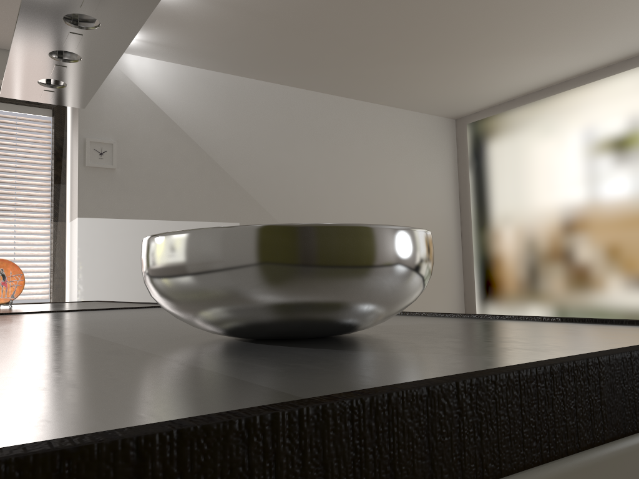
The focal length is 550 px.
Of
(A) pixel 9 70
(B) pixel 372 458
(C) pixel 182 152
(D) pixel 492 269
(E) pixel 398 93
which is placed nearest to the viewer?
(B) pixel 372 458

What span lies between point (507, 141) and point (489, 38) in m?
1.44

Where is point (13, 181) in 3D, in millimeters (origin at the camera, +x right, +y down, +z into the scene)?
(-1947, -367, 3520)

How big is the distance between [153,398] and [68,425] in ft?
0.18

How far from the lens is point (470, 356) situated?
15.5 inches

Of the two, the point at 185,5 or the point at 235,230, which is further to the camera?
the point at 185,5

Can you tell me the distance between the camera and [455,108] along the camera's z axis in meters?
5.05

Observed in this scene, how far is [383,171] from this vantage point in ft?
15.8

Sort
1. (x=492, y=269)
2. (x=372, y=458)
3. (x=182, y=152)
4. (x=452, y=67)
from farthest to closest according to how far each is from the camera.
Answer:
(x=492, y=269) → (x=452, y=67) → (x=182, y=152) → (x=372, y=458)

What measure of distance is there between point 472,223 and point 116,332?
188 inches

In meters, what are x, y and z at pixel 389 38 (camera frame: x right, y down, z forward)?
(0.45, -1.29, 3.57)

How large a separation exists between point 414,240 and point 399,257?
0.10ft

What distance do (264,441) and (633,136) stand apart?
4444mm

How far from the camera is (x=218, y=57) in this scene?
3.78 metres

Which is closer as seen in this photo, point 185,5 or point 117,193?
point 185,5

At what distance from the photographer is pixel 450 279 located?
5175mm

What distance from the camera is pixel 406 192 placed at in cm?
496

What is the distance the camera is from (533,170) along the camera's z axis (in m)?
4.63

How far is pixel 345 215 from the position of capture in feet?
15.0

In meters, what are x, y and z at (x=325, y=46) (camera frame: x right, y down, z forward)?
(0.04, -1.28, 3.65)

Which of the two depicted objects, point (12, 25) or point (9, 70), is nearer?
point (9, 70)

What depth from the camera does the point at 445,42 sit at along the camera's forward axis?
3.65 m

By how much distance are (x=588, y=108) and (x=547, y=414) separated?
14.8ft
